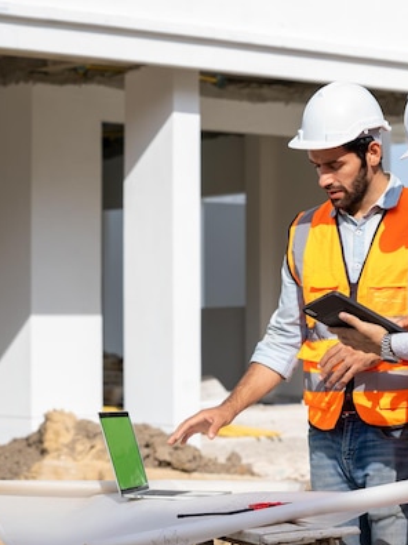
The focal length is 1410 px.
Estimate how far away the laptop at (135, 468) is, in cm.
427.7
